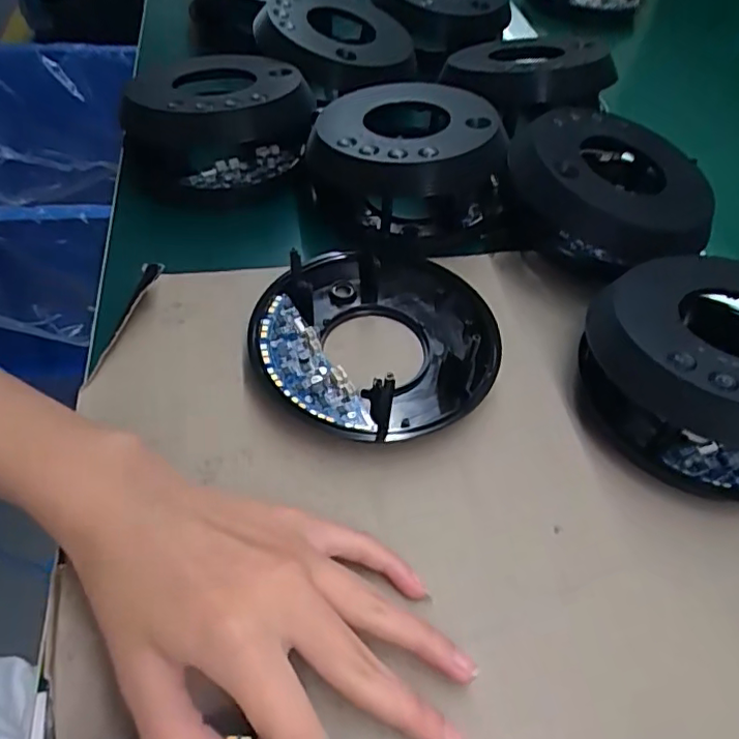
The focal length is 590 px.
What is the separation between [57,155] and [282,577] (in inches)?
39.75

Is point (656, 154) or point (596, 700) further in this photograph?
point (656, 154)

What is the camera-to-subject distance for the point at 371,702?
0.676 ft

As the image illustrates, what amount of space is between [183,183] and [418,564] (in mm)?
288

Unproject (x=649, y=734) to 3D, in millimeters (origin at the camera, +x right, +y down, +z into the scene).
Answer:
(105, 137, 223)

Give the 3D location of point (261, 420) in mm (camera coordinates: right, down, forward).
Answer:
(-53, 25, 292)

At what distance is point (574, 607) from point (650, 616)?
0.03m

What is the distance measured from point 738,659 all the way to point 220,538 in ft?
0.70

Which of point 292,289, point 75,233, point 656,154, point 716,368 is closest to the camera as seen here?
point 716,368

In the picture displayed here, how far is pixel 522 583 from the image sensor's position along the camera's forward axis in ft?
0.84

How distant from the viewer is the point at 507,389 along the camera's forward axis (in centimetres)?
30.5

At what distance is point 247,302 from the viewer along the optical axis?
33.5cm

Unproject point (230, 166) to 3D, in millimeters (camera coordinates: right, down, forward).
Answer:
(-96, -140, 408)

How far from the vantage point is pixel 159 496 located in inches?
8.84

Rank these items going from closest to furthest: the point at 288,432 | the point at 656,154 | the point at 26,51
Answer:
the point at 288,432, the point at 656,154, the point at 26,51

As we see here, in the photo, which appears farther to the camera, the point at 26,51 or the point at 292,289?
the point at 26,51

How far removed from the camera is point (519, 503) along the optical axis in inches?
10.81

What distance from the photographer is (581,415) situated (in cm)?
31.3

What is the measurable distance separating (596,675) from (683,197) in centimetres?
25.9

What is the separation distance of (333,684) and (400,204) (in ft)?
0.90

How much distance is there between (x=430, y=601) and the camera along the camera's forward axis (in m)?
0.24

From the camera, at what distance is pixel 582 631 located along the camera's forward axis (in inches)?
9.66

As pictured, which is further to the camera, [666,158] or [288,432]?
[666,158]
